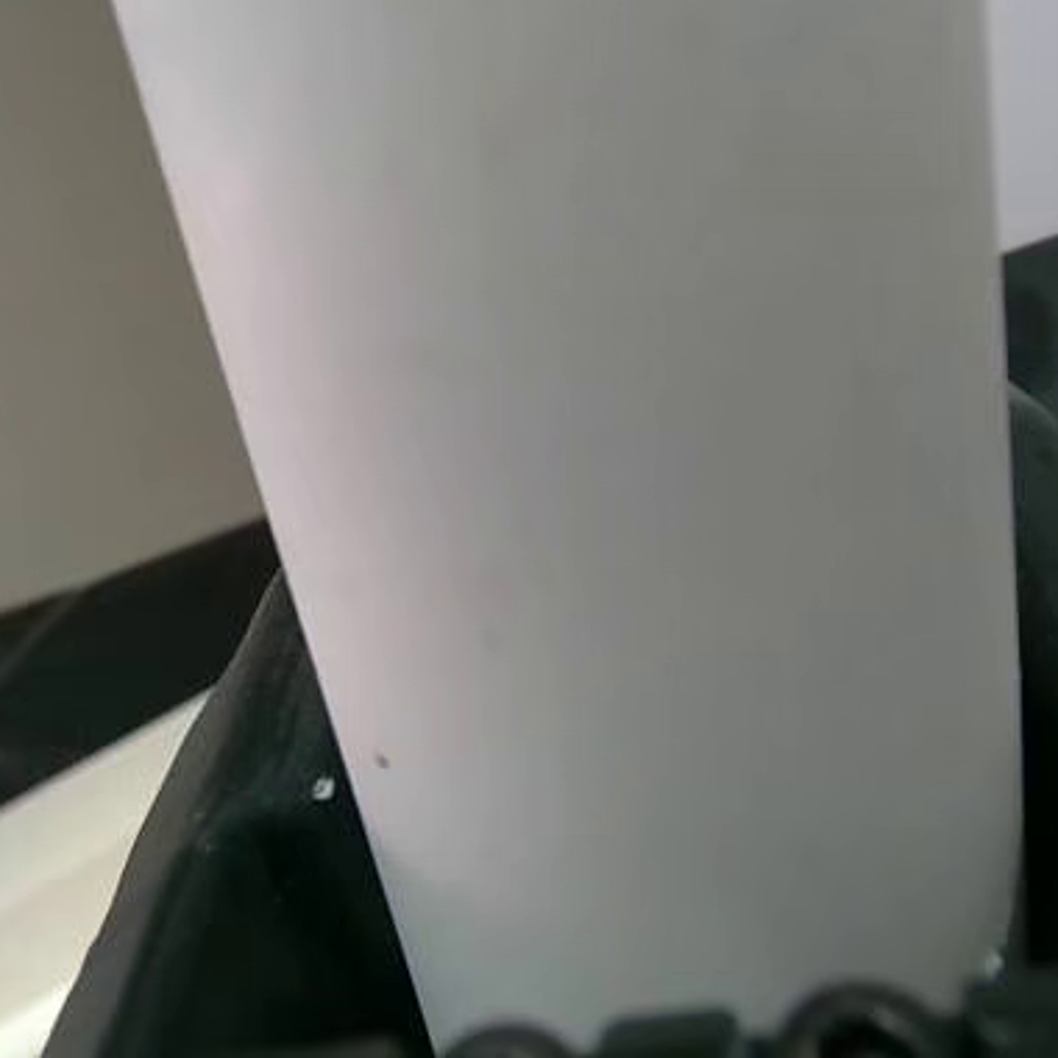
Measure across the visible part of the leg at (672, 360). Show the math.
Actual span ≈ 4.3 cm
Opposite edges: (229, 385), (1002, 343)
Span in pixels = √((1002 − 229)² + (385 − 343)²) = 774 px
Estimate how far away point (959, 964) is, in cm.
6.2
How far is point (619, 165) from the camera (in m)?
0.05
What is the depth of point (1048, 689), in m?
0.06
